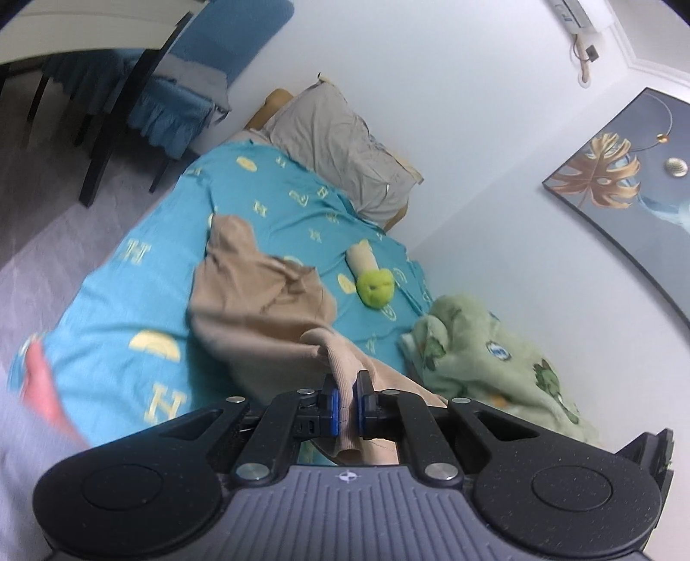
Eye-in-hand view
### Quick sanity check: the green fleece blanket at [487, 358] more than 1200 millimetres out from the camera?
No

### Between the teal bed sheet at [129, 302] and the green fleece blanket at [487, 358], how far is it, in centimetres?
It's about 67.8 centimetres.

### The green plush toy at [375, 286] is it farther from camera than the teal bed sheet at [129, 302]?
Yes

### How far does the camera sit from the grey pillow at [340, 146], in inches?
About 47.6 inches.

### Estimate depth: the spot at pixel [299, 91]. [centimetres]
121.9 centimetres from the camera.

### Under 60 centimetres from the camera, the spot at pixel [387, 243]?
No

